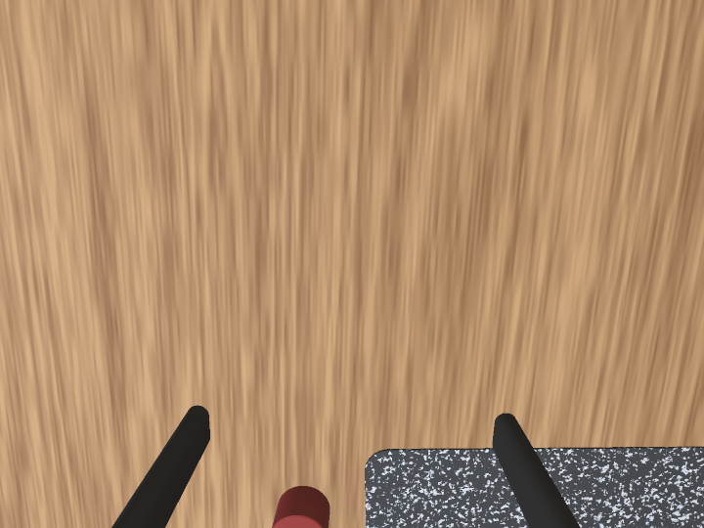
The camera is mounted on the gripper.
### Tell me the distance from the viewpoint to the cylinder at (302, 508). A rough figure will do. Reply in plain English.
The cylinder at (302, 508) has a depth from the camera of 24 centimeters.

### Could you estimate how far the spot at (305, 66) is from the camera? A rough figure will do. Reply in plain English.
The depth of the spot at (305, 66) is 21 centimeters.

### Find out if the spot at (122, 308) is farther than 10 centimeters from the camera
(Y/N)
Y

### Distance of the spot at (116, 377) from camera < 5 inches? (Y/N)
N

